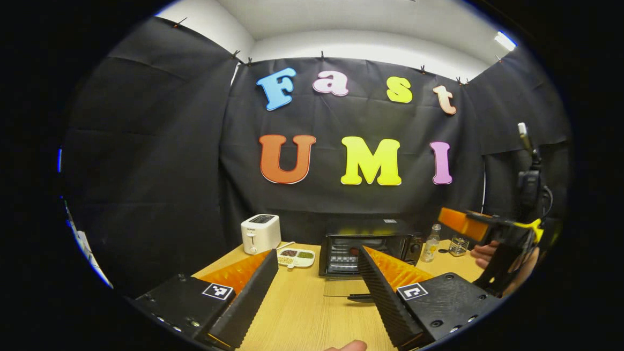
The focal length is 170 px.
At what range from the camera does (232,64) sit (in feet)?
2.58

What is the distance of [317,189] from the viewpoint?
0.84 meters

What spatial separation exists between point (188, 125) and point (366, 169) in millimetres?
918

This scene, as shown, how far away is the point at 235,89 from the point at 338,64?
692 mm

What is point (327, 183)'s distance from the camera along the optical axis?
84.0cm

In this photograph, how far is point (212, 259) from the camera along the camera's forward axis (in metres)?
0.72

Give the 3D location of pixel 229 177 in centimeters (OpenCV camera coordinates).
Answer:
(-45.6, 0.9, 86.4)

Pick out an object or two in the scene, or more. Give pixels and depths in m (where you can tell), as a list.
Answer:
- glass holder [458, 245]
- black electric oven [349, 232]: 0.471 m
- small bottle [431, 243]: 0.475 m
- white toaster [260, 233]: 0.580 m

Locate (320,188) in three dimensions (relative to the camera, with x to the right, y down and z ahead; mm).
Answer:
(43, 72, 840)

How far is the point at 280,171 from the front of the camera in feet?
2.83

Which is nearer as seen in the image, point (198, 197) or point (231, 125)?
point (198, 197)

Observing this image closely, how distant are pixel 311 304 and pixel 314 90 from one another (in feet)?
3.67

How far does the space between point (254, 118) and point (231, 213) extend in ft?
2.05

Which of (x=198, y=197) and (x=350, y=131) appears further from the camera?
(x=350, y=131)

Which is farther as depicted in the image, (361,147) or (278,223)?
(361,147)

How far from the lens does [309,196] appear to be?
0.84 meters

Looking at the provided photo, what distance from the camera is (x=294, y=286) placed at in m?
0.41

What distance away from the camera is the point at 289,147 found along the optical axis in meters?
0.88
